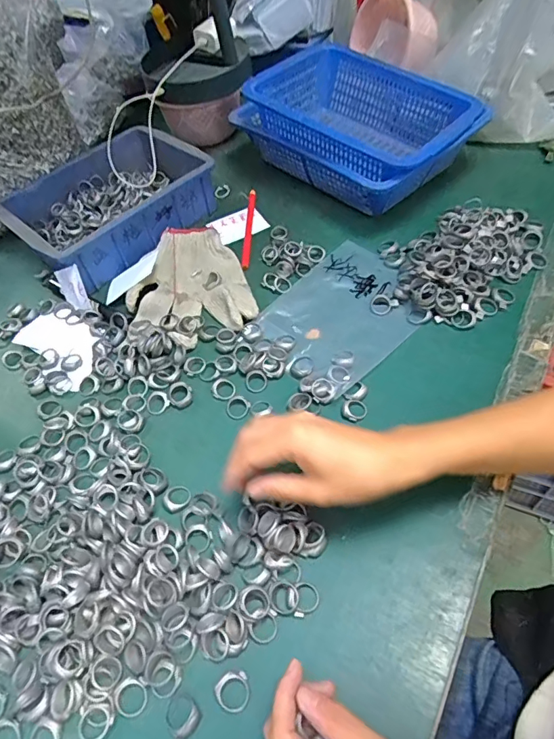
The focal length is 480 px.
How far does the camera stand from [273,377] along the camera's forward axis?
48.7 cm

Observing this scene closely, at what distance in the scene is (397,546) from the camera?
37.8cm

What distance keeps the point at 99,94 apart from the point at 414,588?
0.896 metres

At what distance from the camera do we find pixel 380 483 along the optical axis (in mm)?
324

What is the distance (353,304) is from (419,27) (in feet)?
1.767

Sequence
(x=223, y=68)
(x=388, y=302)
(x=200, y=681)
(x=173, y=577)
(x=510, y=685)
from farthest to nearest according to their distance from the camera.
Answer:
(x=223, y=68) → (x=388, y=302) → (x=510, y=685) → (x=173, y=577) → (x=200, y=681)

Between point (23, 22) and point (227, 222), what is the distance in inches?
13.58

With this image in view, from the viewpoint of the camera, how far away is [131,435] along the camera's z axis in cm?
46.3

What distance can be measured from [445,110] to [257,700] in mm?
692

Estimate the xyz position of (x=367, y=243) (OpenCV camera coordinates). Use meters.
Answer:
(0.113, -0.158, 0.605)

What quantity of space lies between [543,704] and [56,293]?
655 millimetres

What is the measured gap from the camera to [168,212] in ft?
2.046

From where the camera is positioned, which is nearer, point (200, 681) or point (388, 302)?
point (200, 681)

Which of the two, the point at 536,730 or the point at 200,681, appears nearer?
the point at 200,681

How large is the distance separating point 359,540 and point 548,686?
0.667 ft

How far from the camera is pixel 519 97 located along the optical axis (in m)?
0.643

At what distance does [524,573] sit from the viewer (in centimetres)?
102.5

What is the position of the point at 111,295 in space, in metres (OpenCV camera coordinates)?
(-0.203, -0.091, 0.592)

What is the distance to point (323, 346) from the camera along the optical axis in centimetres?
50.4

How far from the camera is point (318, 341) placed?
50.8cm

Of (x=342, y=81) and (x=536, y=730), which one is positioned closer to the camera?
(x=536, y=730)

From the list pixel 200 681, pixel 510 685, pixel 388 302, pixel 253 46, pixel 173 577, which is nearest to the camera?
pixel 200 681

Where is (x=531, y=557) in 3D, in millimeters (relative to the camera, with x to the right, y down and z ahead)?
(548, 404, 1039)
